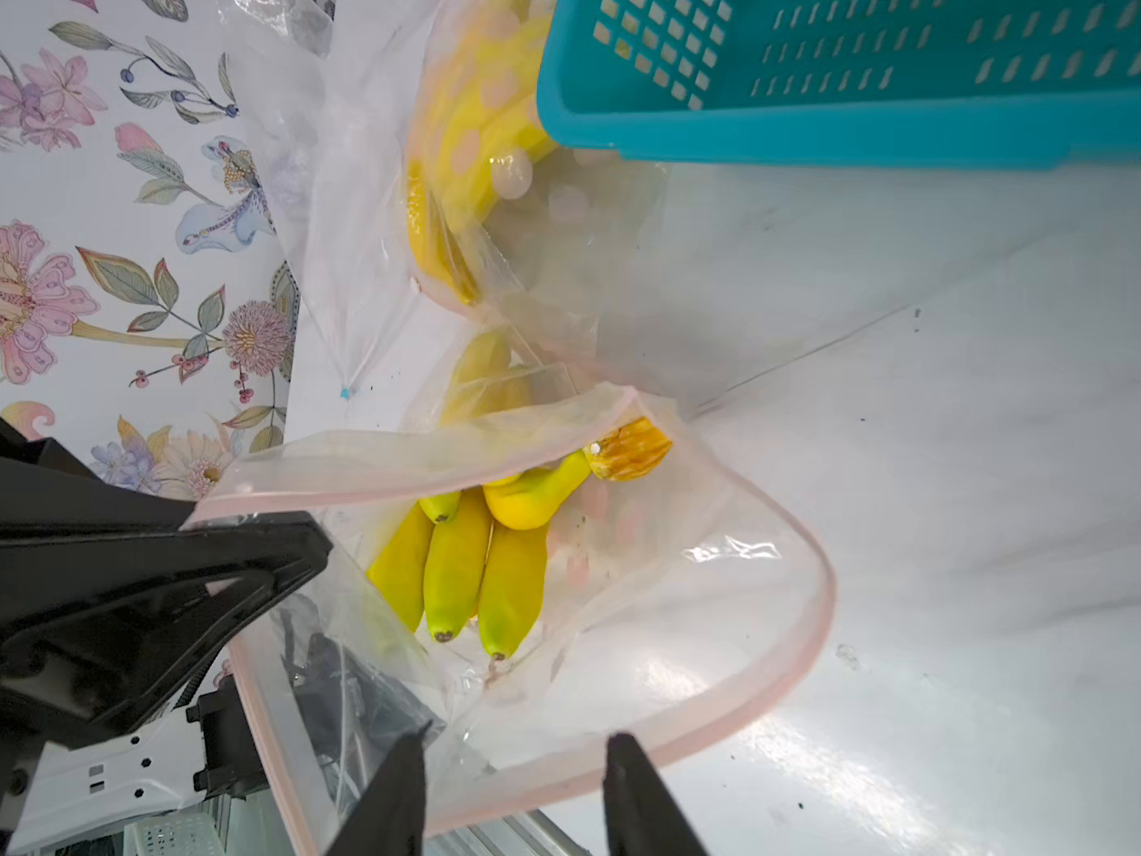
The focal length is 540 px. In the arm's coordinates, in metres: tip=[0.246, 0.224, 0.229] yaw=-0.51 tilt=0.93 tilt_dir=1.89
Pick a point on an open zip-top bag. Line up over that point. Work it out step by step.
Open zip-top bag: pixel (720, 640)
Spot straight below the gripper: (850, 625)
Offset right in the image ≈ -0.060 m
Offset up in the image ≈ -0.013 m
Image right, in the arm's axes = (cos(yaw), sin(yaw)) = (cos(-0.51), sin(-0.51)) = (0.873, -0.488)
Image up, in the arm's axes = (-sin(yaw), cos(yaw)) = (0.488, 0.873)
Move = offset right × image right + offset up × image up = -0.060 × (0.873, -0.488) + (-0.013) × (0.488, 0.873) = (-0.059, 0.018) m
Target = tip + move = (0.246, 0.224) + (-0.059, 0.018) = (0.187, 0.242) m
Length of the move = √((-0.059)² + 0.018²) = 0.062 m
Already lined up (within 0.02 m)? 0.062 ≥ 0.02, so no
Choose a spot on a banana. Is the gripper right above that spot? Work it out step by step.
Banana: pixel (510, 581)
Spot straight below the gripper: (850, 625)
Offset right in the image ≈ -0.115 m
Offset up in the image ≈ 0.018 m
Image right, in the arm's axes = (cos(yaw), sin(yaw)) = (cos(-0.51), sin(-0.51)) = (0.873, -0.488)
Image up, in the arm's axes = (-sin(yaw), cos(yaw)) = (0.488, 0.873)
Move = offset right × image right + offset up × image up = -0.115 × (0.873, -0.488) + 0.018 × (0.488, 0.873) = (-0.092, 0.072) m
Target = tip + move = (0.246, 0.224) + (-0.092, 0.072) = (0.154, 0.296) m
Length of the move = √((-0.092)² + 0.072²) = 0.117 m
Lined up (within 0.02 m)? 0.117 ≥ 0.02, so no
